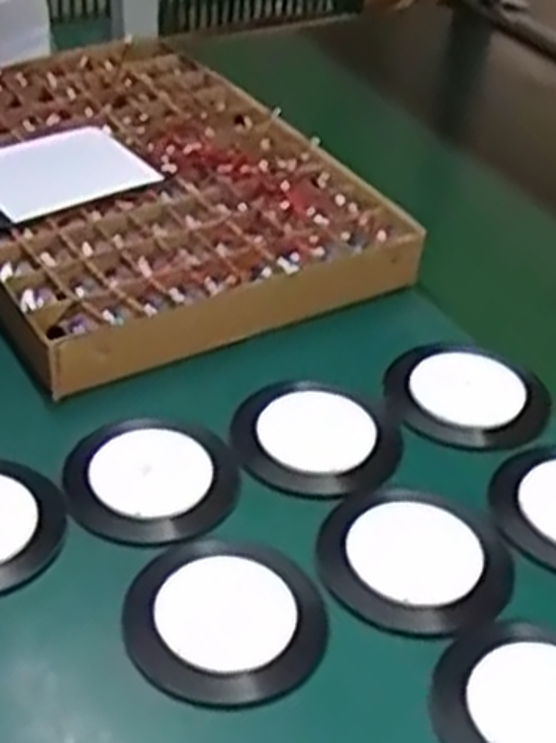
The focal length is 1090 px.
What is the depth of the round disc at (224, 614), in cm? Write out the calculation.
Endpoints: (121, 623), (328, 623)
Real size: about 10.4 cm
Apparent size = 328 - 121 = 207 px
Distance from the camera = focal length * real size / apparent size = 1090 * 10.4 / 207 = 54.8 cm
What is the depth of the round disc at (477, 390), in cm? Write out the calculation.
Endpoints: (387, 368), (544, 429)
Real size: about 10.7 cm
Apparent size = sqrt((544 - 387)^2 + (429 - 368)^2) = 168 px
Distance from the camera = focal length * real size / apparent size = 1090 * 10.7 / 168 = 69.4 cm
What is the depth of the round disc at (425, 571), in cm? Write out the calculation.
Endpoints: (316, 565), (513, 565)
Real size: about 10.4 cm
Apparent size = 513 - 316 = 197 px
Distance from the camera = focal length * real size / apparent size = 1090 * 10.4 / 197 = 57.5 cm
